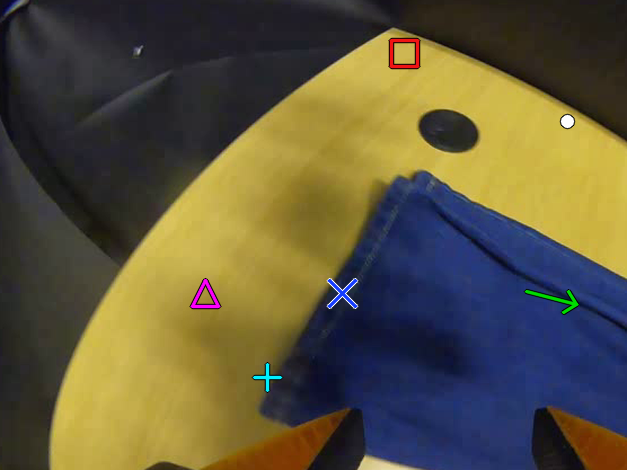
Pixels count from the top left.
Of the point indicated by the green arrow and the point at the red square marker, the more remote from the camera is the point at the red square marker.
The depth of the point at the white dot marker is 288 mm.
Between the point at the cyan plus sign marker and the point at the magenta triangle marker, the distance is 76 mm.
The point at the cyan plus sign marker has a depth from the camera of 213 mm.
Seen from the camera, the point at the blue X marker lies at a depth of 232 mm.
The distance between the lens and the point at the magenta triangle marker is 243 mm.
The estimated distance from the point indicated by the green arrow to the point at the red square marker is 336 mm.
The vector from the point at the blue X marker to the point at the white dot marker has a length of 303 mm.
